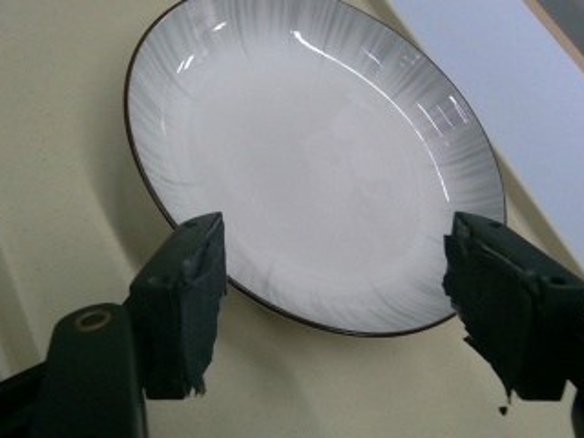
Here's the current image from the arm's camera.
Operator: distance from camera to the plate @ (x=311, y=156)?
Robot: Around 200 mm
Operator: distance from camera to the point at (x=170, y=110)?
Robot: Around 171 mm
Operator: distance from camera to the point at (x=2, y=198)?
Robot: Around 145 mm
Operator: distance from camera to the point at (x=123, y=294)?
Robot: Around 146 mm
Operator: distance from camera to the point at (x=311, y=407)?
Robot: Around 152 mm
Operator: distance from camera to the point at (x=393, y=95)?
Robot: Around 231 mm
